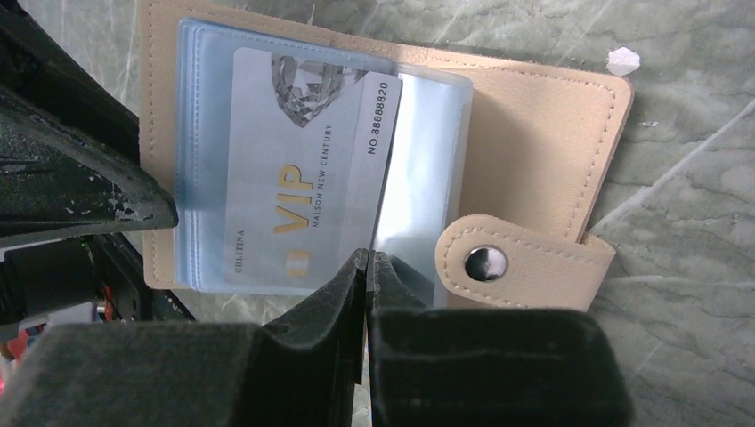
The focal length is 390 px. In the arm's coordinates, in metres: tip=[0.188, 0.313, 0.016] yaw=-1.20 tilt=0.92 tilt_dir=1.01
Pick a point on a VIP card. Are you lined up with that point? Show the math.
VIP card: pixel (295, 178)
Going straight down, the gripper lands at: (374, 258)
Error right in the picture: about -0.014 m
Error up in the picture: about 0.032 m
Picture right, in the arm's axes = (cos(yaw), sin(yaw)) = (cos(-1.20), sin(-1.20)) = (0.362, -0.932)
Picture up, in the arm's axes = (-sin(yaw), cos(yaw)) = (0.932, 0.362)
Move = error right * picture right + error up * picture up = -0.014 * (0.362, -0.932) + 0.032 * (0.932, 0.362) = (0.025, 0.025) m
Goal = tip + move = (0.188, 0.313) + (0.025, 0.025) = (0.213, 0.338) m
Length of the move = sqrt(0.025^2 + 0.025^2) = 0.035 m
Lined up (within 0.02 m)? 0.035 >= 0.02, so no
